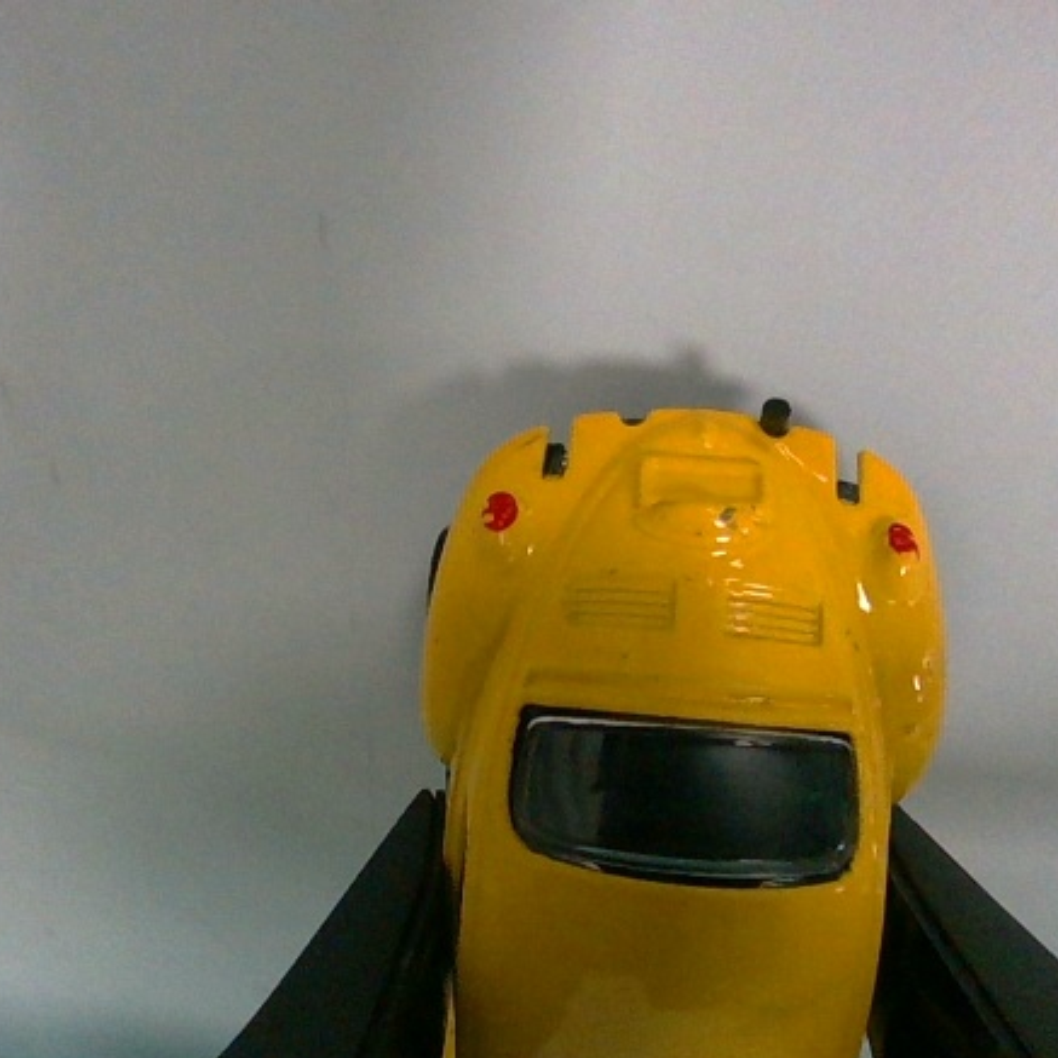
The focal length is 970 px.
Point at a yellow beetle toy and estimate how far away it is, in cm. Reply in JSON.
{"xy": [683, 800], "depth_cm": 7.4}
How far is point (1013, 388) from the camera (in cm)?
9.6
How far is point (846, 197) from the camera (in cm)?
9.1
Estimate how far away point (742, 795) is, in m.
0.07
